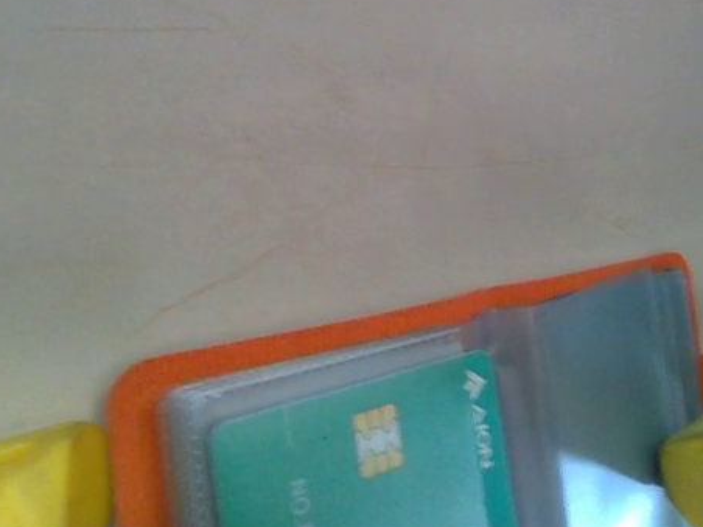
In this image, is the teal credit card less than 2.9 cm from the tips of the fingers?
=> Yes
